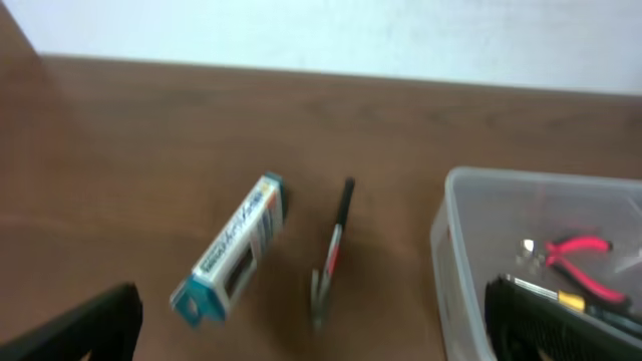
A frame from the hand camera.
In this photo, the way the box at pixel <204, 297> must go, left or right, to reach the container at pixel <507, 207> is right.
The answer for where the box at pixel <204, 297> is vertically in the image relative to the container at pixel <507, 207> is down.
